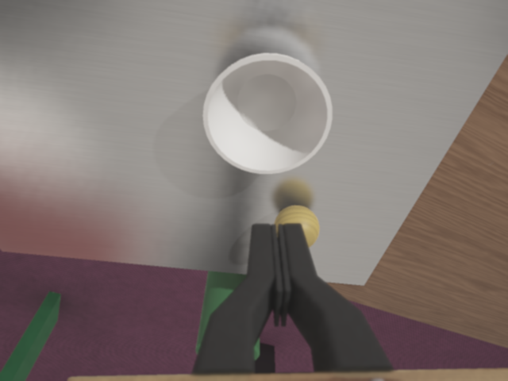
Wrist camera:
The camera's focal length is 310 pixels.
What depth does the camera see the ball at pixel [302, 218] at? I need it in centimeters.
25.2 cm.
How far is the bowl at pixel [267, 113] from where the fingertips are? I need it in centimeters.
12.4 cm.
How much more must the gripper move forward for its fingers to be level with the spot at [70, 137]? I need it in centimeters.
13.3 cm.
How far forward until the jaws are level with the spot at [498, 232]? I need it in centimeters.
12.1 cm.
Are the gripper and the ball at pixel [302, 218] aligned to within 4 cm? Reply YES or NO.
NO.
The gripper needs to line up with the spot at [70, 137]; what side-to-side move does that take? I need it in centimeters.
Left 14.9 cm.
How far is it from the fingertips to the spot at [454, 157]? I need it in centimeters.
20.2 cm.
